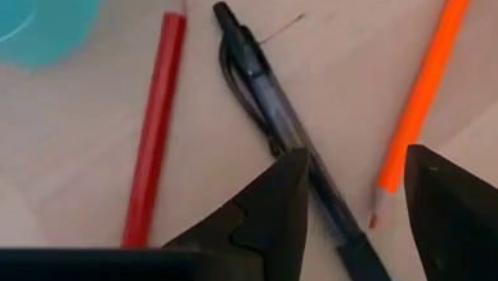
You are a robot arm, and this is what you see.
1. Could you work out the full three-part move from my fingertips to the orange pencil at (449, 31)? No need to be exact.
43 mm right, 23 mm up and 61 mm forward
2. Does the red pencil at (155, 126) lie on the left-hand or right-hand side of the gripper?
left
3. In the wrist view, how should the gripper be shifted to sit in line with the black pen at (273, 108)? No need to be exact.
22 mm left and 3 mm up
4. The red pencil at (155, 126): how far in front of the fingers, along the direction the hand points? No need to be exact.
approximately 24 mm
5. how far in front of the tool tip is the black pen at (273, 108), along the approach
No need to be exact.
approximately 32 mm
